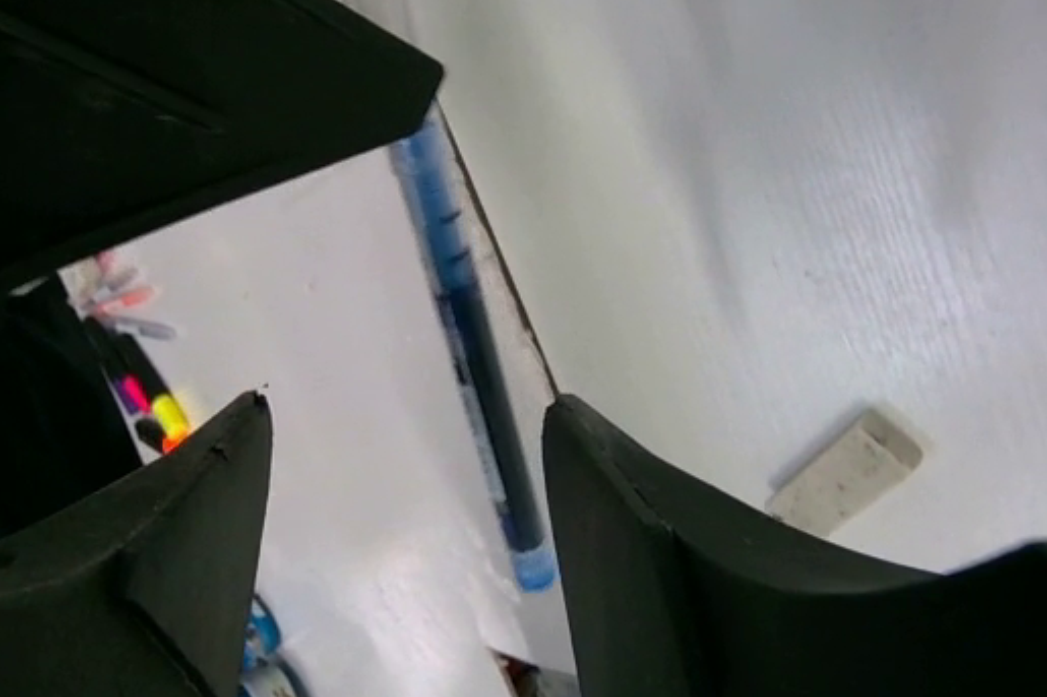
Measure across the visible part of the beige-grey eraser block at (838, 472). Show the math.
Actual size ≈ 2.1 cm
Edges: (822, 453), (866, 506)
Size in the image = √((866 − 822)² + (506 − 453)²) = 69 px
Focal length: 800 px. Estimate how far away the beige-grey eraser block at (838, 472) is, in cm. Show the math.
Depth = focal length × actual size ÷ size in the image = 800 × 2.1 ÷ 69 = 24.3 cm
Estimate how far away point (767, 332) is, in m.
0.266
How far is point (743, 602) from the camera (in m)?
0.061
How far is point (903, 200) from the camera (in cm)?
22.1
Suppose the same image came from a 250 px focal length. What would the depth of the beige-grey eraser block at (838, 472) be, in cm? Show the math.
Depth = focal length × actual size ÷ size in the image = 250 × 2.1 ÷ 69 = 7.6 cm
